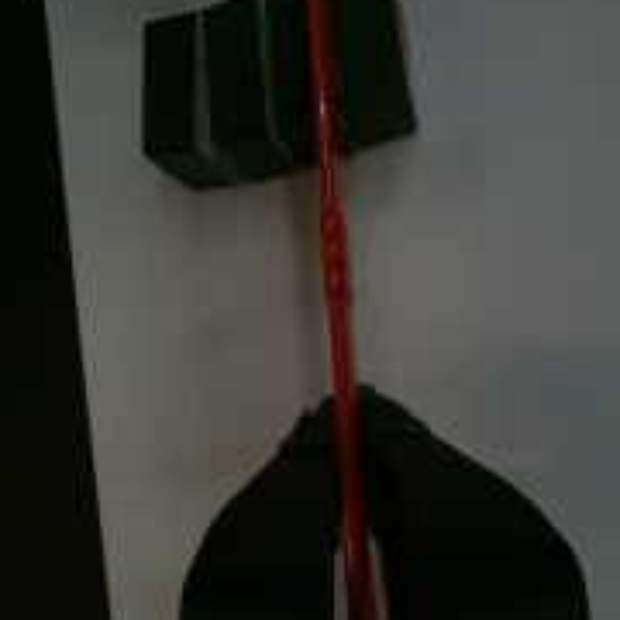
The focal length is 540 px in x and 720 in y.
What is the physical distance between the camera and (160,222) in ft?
0.73

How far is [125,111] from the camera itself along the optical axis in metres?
0.23

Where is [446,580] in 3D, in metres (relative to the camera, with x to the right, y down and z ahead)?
(0.018, 0.027, 0.070)

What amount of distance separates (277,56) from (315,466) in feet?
0.35

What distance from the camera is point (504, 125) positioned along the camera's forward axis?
0.19 m

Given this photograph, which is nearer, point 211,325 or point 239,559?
point 239,559

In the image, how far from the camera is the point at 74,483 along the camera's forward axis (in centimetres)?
22.7

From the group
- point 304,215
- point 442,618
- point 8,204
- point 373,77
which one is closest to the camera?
point 442,618

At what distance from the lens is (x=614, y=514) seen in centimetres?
17.0

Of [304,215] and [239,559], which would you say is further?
[304,215]

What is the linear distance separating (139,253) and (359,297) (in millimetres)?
93

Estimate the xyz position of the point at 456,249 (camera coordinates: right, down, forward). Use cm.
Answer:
(5.1, -1.6, 18.9)

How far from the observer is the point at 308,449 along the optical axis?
107mm

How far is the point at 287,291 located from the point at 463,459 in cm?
11.6

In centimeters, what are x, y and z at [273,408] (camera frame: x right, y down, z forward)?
(-1.4, 2.8, 20.4)

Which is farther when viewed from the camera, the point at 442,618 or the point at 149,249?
the point at 149,249

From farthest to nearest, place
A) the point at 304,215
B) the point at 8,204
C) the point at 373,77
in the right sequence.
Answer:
the point at 8,204 > the point at 304,215 > the point at 373,77

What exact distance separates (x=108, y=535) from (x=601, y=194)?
210mm

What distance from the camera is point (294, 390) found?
0.663 ft

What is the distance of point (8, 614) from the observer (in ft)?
0.76

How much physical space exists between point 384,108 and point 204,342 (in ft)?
0.31

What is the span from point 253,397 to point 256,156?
6.7 cm

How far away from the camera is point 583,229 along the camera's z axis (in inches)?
7.01
